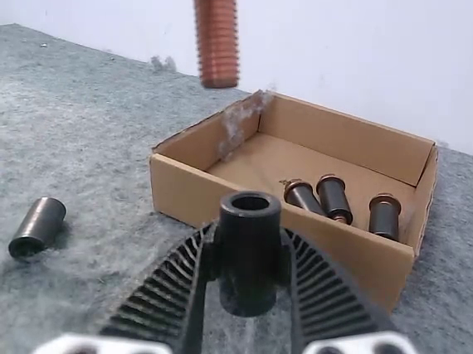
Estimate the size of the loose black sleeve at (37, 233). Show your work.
Actual size ≈ 3.9 cm
Opposite edges: (23, 257), (58, 200)
Size in the image = √((58 - 23)² + (257 - 200)²) = 67 px
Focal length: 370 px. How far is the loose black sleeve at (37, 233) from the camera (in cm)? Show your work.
Depth = focal length × actual size / size in the image = 370 × 3.9 / 67 = 21.5 cm
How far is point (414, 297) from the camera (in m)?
0.223
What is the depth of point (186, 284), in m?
0.092
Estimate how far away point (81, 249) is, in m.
0.226
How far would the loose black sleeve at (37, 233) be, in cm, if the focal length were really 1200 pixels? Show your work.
Depth = focal length × actual size / size in the image = 1200 × 3.9 / 67 = 69.9 cm
